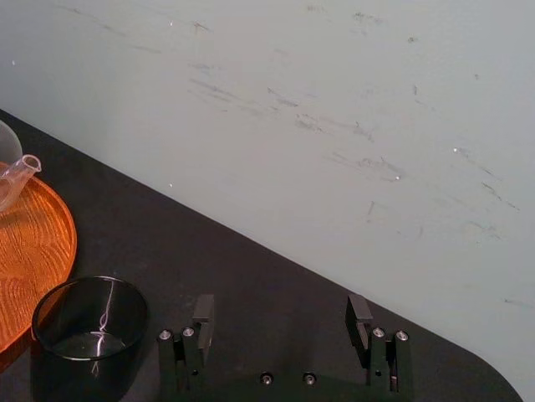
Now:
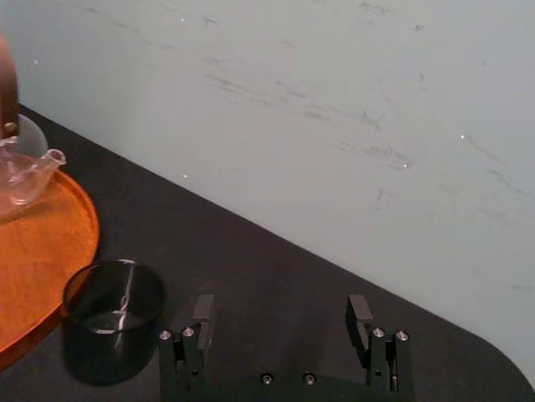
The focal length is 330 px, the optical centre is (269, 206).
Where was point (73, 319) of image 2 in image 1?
[45, 343]
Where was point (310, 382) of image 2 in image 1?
on the gripper
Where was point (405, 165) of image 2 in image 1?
[397, 177]
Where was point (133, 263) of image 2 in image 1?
[114, 279]
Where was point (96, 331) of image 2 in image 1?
[70, 357]
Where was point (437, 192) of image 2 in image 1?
[429, 205]
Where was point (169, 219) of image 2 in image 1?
[153, 230]
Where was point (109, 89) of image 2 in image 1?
[91, 93]
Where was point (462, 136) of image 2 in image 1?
[455, 150]
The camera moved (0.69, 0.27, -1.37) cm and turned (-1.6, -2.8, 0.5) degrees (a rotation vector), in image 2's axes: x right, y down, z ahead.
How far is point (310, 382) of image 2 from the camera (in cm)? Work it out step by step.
Same point in image 1: it moves with the camera, so can't triangulate
Estimated depth ~ 12.3 cm
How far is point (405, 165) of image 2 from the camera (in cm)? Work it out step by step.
Same point in image 1: (397, 177)
Lens distortion: small
Without the rotation = (397, 177) rotated by (1.6, 2.8, -0.5) degrees = (416, 166)
Parallax in x = 416 - 405 = 11 px
Pixels from centre = 416 - 269 = 147 px
Depth = (focal length * move right - pixels from centre * move ahead) / parallax = (330 * 0.69 - 147 * (-1.37)) / 11 = (227.7 - (-201.39)) / 11 = 429.09 / 11 = 39.0 cm
